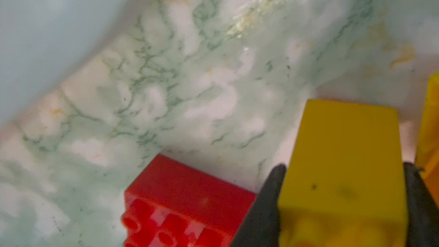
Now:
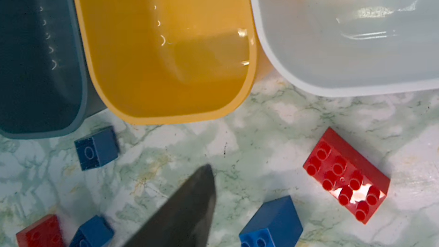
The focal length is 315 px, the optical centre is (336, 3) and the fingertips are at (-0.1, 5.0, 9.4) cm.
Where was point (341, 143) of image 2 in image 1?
[183, 177]
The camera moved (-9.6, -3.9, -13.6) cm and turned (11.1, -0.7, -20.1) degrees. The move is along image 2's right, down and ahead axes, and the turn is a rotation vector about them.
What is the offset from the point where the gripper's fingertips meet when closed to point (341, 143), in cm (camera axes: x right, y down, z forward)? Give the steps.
Same point in image 1: (183, 177)
Lens distortion: small
With the camera's turn undone = (183, 177) rotated by (-11.1, 0.7, 20.1) degrees = (103, 190)
Disparity in x = 103 - 341 = -238 px
Pixels from centre = 103 - 336 = -233 px
Depth = (focal length * move right - pixels from centre * move ahead) / disparity = (315 * (-9.6) - (-233) * (-13.6)) / (-238) = (-3024 - 3168.8) / (-238) = -6192.8 / (-238) = 26.0 cm
Right of the camera: about 0.5 cm
Down from the camera: about 10.8 cm
From the fingertips = (right, down, depth) - fingertips = (0.5, 10.8, 26.0) - (-0.1, 5.0, 9.4) = (0.6, 5.8, 16.6) cm
Is that point where the fingertips would close? no
